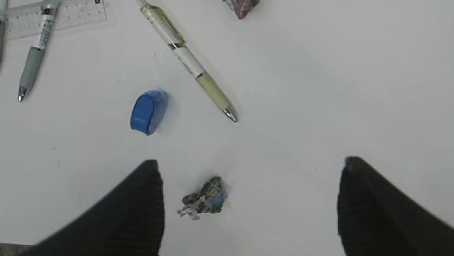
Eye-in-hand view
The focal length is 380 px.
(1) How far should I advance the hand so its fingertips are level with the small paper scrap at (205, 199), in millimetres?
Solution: 172 mm ahead.
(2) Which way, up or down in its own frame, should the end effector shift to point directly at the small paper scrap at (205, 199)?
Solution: Shift down.
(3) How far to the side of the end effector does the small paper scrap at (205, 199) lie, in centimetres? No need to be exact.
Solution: From here, 4 cm left.
